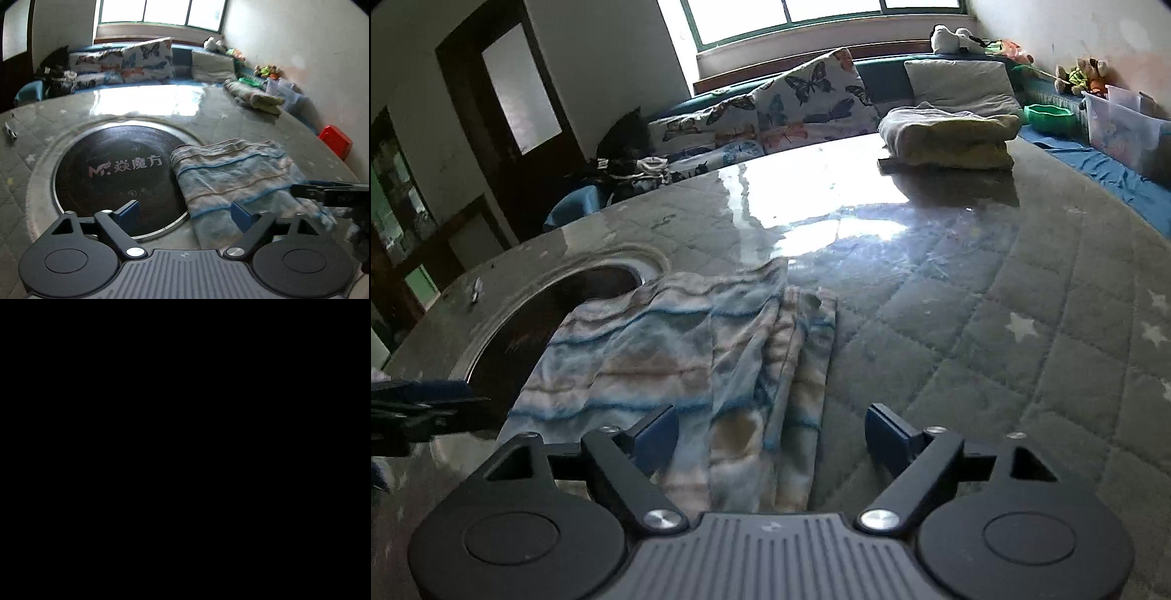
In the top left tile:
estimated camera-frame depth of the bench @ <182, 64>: 5.8 feet.
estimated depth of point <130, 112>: 1.2 feet.
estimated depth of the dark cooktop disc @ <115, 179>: 0.7 feet.
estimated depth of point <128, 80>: 4.8 feet.
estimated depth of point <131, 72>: 4.8 feet.
